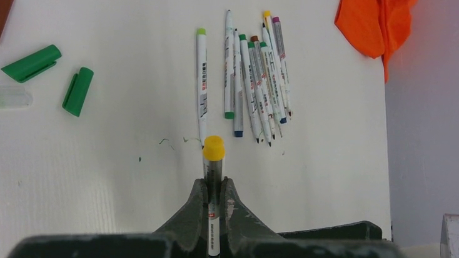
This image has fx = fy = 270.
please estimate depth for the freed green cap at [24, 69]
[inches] 8.0 inches.
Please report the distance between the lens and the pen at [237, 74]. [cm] 32.3 centimetres.
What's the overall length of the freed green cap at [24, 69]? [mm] 41 millimetres.
